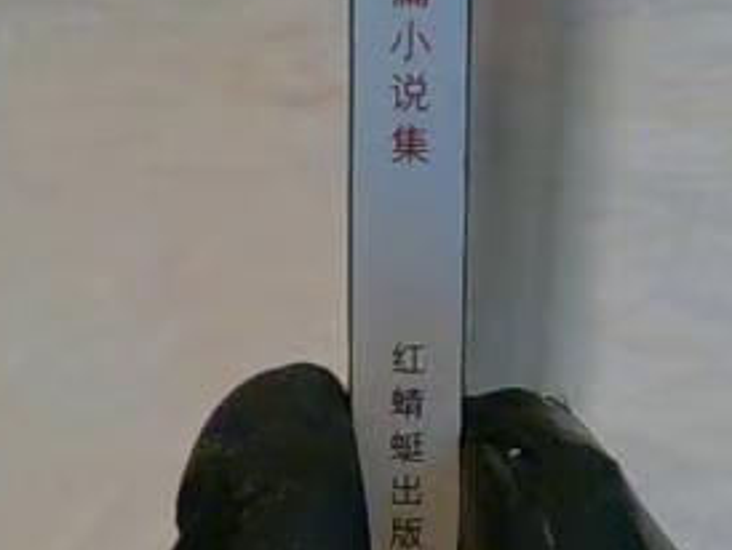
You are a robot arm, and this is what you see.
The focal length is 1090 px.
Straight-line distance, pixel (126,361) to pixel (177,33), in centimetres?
38.9 centimetres

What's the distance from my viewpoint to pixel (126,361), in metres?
0.452 metres

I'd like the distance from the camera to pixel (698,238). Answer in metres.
0.481 metres

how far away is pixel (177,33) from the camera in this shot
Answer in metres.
0.779 metres

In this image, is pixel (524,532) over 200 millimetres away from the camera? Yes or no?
No

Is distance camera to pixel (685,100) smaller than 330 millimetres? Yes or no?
No

